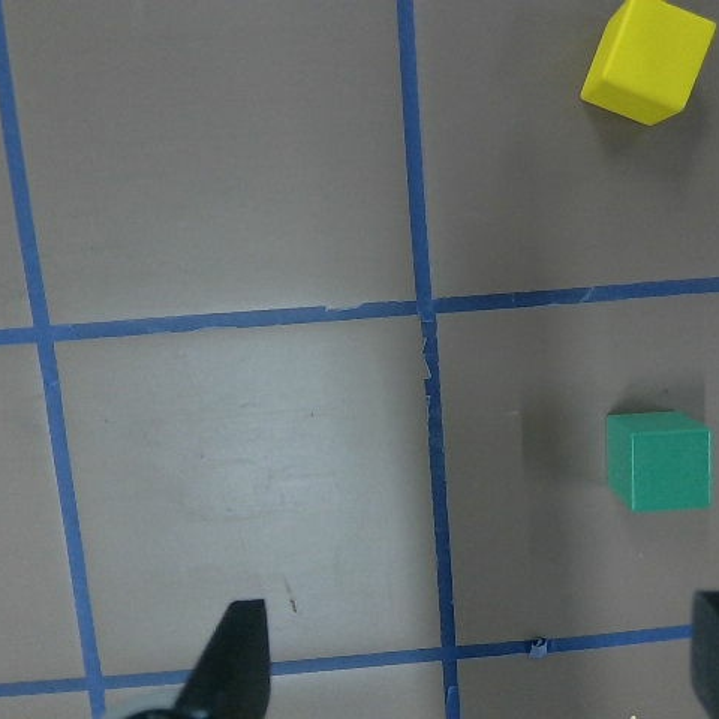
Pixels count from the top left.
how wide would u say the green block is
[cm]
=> about 6.1 centimeters
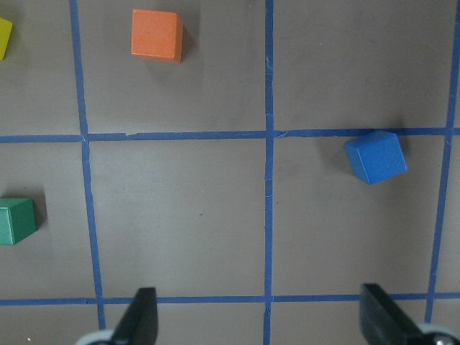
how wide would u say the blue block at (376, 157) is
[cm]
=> about 6.2 centimeters
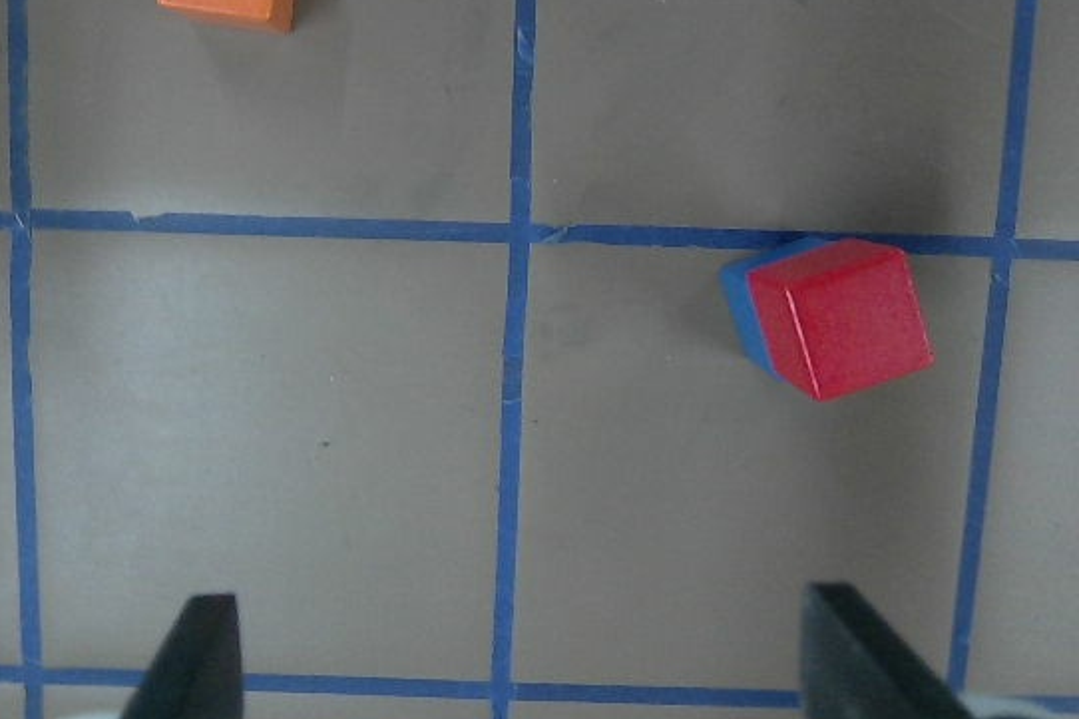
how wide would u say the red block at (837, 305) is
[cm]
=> about 6.0 centimeters
